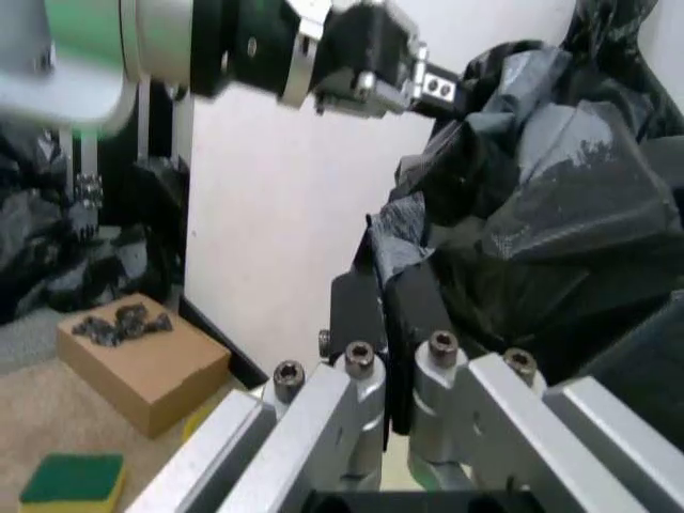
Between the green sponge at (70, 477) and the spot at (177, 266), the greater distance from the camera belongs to the spot at (177, 266).
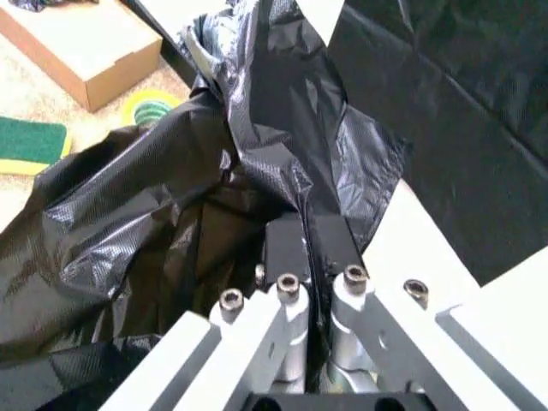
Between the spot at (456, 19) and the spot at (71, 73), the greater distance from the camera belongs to the spot at (71, 73).
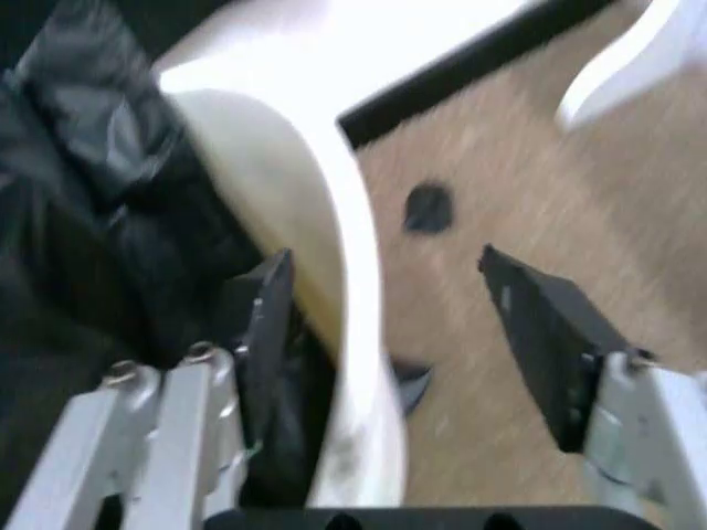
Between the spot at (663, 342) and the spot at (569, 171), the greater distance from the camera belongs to the spot at (569, 171).
